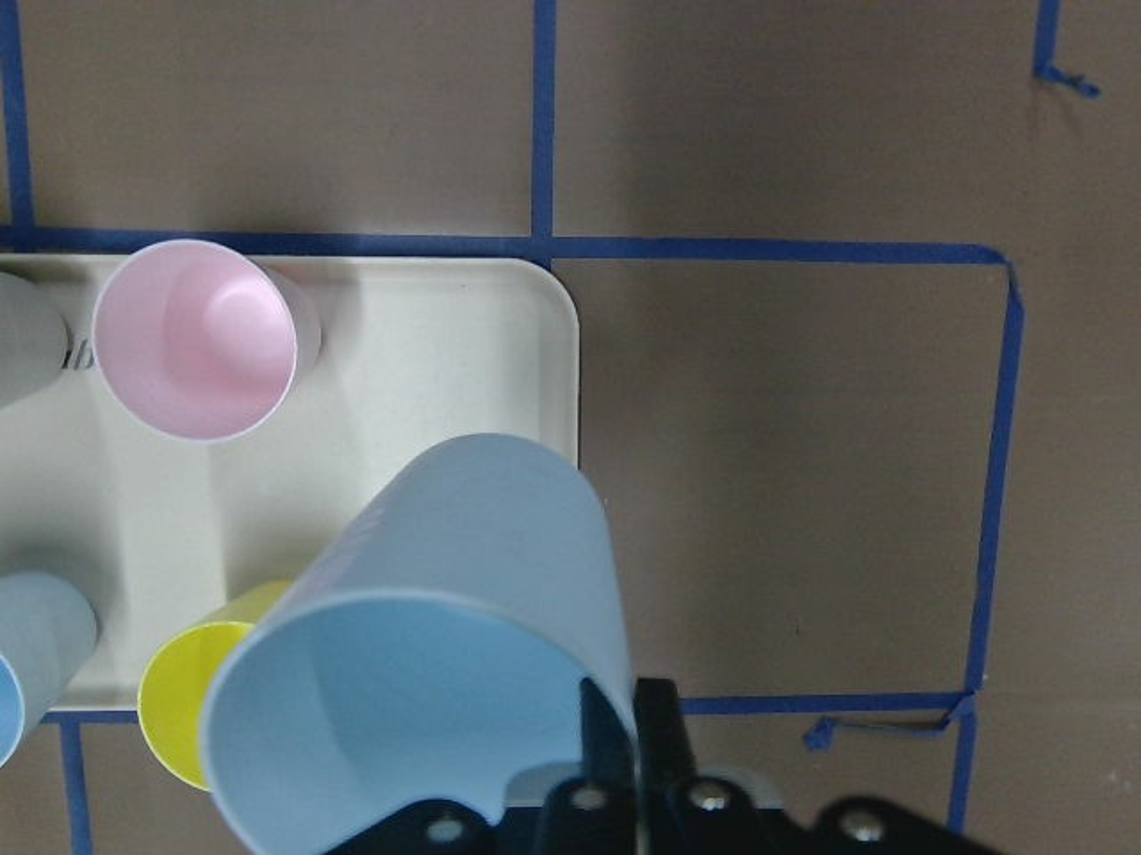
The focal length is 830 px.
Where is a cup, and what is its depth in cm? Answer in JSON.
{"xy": [204, 339], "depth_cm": 37.4}
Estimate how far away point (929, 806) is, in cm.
46.3
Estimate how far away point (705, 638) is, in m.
0.44
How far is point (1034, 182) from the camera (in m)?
0.40
